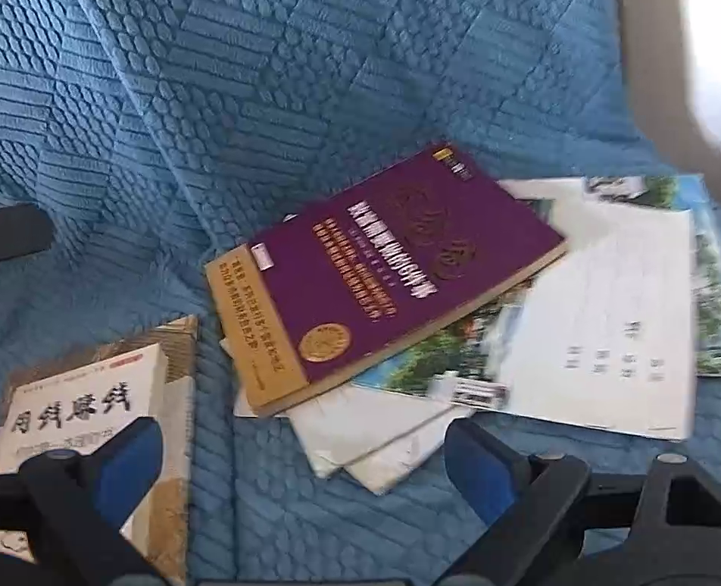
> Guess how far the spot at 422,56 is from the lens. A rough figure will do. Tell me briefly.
Approximately 0.37 meters.
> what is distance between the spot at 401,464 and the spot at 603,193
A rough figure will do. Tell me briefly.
Somewhere around 0.23 meters.
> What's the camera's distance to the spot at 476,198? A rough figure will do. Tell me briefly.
I'd say 0.37 meters.
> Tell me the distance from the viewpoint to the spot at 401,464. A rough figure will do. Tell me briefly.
Its depth is about 0.27 meters.
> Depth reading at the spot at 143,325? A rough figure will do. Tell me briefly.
0.41 meters.
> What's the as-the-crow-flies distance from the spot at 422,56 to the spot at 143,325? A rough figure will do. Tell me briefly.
Estimated: 0.29 meters.
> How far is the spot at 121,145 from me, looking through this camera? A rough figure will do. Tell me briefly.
It's 0.39 meters away.
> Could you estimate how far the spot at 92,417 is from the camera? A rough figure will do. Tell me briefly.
I'd say 0.34 meters.
